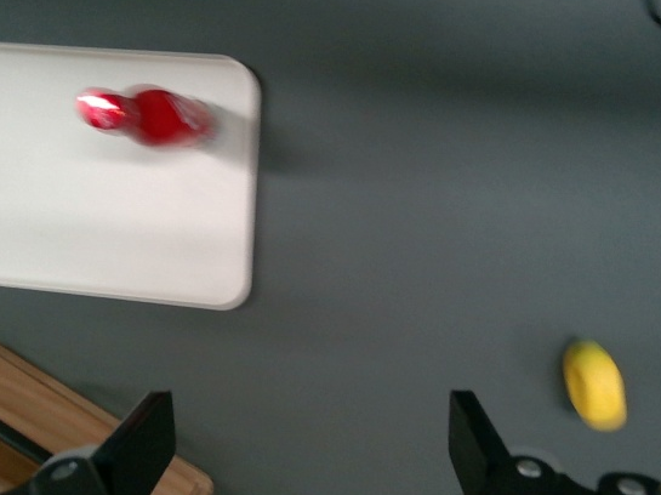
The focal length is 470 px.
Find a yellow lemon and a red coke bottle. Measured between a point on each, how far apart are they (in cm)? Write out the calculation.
Yellow lemon: at (594, 382), depth ~ 46.8 cm
Red coke bottle: at (141, 114), depth ~ 36.9 cm
Difference in the image plane ~ 48.3 cm
Depth difference = 46.8 - 36.9 = 9.9 cm
Distance = sqrt(difference in the image plane**2 + depth difference**2) = sqrt(48.3**2 + 9.9**2) = 49.3 cm
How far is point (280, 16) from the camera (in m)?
0.47
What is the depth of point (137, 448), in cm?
11.4
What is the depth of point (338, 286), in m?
0.52
